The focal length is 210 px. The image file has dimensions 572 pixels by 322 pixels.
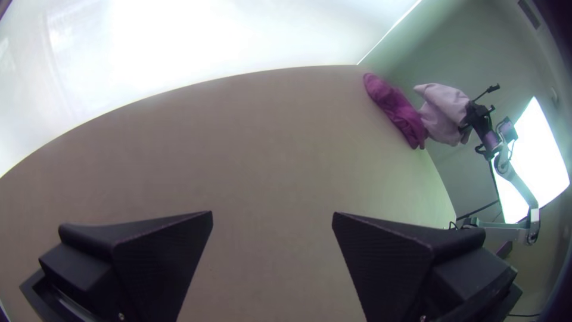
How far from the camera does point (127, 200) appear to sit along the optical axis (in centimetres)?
19.7

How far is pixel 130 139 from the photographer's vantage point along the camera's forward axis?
0.226 meters

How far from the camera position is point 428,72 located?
1.265m

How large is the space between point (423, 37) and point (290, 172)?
5.432ft

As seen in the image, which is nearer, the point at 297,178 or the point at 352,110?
the point at 297,178

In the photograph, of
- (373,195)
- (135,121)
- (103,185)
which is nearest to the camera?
(103,185)

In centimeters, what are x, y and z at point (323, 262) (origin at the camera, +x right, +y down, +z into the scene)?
(7.5, 14.2, 27.1)

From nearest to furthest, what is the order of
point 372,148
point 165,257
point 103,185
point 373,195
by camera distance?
point 165,257, point 103,185, point 373,195, point 372,148

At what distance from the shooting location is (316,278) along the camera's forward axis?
10.04 inches

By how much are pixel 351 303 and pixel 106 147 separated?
1.400ft

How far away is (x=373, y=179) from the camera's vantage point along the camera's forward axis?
398 millimetres

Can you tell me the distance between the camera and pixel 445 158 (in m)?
1.443

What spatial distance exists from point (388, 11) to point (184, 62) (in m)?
0.865

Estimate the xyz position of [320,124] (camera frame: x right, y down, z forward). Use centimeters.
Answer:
(9.6, -8.0, 39.3)

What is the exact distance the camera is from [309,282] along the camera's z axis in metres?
0.249

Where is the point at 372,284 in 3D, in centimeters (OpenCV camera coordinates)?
(4.1, 4.9, 6.6)

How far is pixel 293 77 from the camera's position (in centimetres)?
42.3

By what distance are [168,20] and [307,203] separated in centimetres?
43.5

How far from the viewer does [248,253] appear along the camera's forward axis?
0.770 feet

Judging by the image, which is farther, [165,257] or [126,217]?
[126,217]

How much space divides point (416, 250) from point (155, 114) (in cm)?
31.3

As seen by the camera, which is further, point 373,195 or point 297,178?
point 373,195

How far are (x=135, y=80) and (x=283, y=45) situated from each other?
0.446 meters
